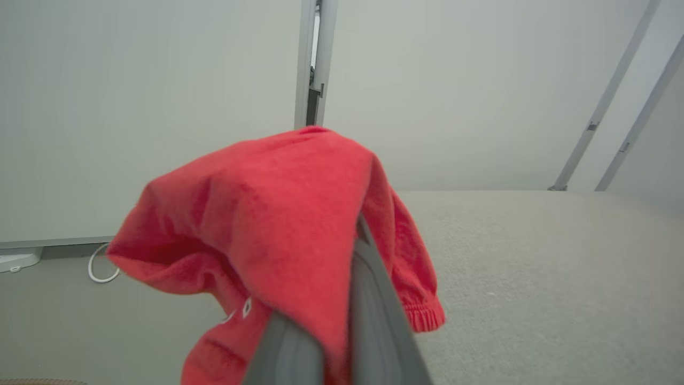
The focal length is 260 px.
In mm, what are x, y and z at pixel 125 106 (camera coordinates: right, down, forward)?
(-459, -178, 543)

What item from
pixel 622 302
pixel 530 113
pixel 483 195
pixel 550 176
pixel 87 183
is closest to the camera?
pixel 622 302

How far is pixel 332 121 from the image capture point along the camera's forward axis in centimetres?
69.4

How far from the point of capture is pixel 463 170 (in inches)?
35.85

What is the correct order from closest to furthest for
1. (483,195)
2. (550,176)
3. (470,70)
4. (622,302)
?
(622,302) < (483,195) < (470,70) < (550,176)

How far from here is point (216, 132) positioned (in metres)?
0.624

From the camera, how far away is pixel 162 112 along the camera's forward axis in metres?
0.570

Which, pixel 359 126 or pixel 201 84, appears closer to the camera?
pixel 201 84

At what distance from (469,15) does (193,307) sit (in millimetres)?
996

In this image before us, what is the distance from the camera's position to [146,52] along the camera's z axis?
511mm

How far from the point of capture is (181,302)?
0.617m

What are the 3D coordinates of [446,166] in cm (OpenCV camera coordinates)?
(35.8, -7.9, 87.8)

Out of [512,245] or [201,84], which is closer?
[512,245]

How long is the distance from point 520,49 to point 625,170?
2.212 ft

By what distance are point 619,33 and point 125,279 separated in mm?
1663

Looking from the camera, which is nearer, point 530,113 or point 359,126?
point 359,126

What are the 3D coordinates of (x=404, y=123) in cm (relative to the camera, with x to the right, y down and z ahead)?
(18.7, -19.0, 75.7)

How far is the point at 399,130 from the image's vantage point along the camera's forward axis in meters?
0.764

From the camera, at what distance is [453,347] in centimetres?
22.2

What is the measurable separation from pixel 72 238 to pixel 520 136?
1386mm

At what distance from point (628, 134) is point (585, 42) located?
0.402 m

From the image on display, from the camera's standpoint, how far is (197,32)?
521mm

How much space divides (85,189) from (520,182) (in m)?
1.394
